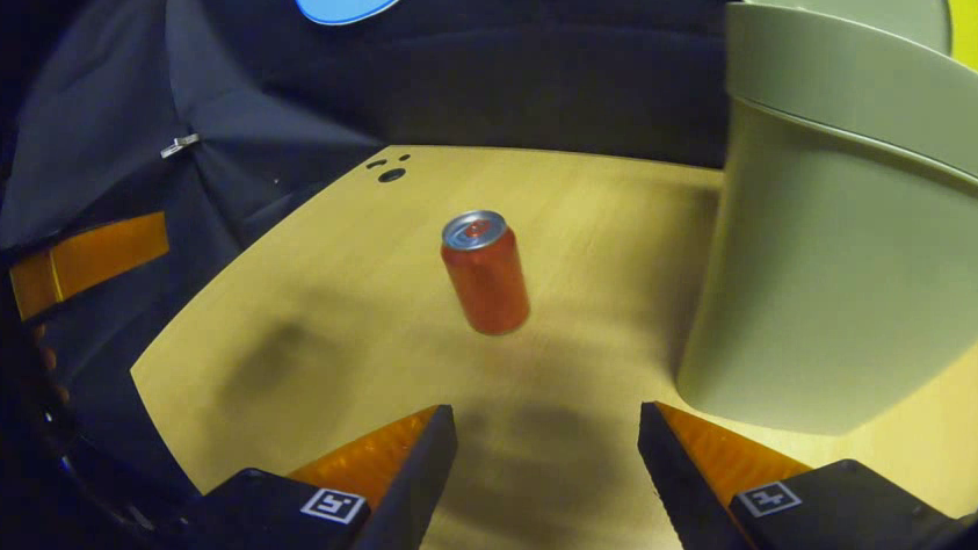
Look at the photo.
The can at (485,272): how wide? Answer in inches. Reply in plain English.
The can at (485,272) measures 2.3 inches across.

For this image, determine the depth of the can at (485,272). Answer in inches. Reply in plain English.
The can at (485,272) is at a depth of 11.2 inches.

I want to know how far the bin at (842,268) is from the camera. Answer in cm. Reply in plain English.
Relative to the camera, the bin at (842,268) sits at a depth of 11.8 centimeters.

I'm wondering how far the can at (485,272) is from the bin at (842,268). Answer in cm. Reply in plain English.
The direct distance between the bin at (842,268) and the can at (485,272) works out to 23.7 centimeters.

